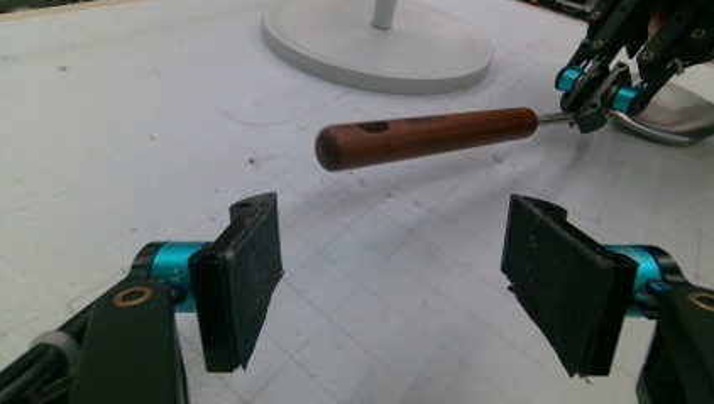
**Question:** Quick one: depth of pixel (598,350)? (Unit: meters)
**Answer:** 0.069 meters

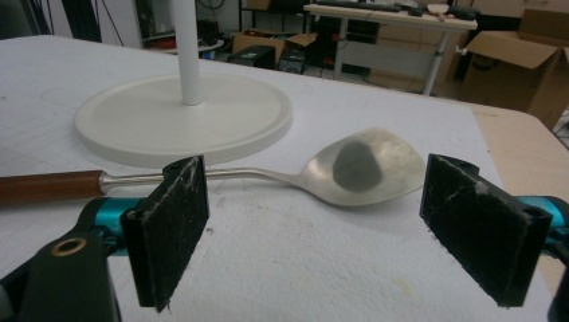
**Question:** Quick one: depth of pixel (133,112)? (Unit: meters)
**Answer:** 0.275 meters

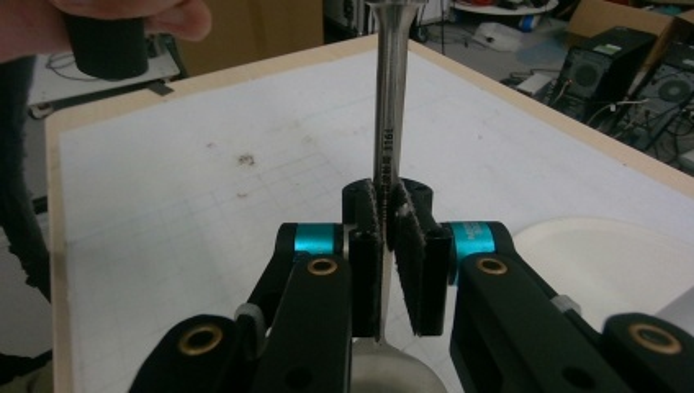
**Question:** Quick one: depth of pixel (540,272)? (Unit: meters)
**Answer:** 0.261 meters

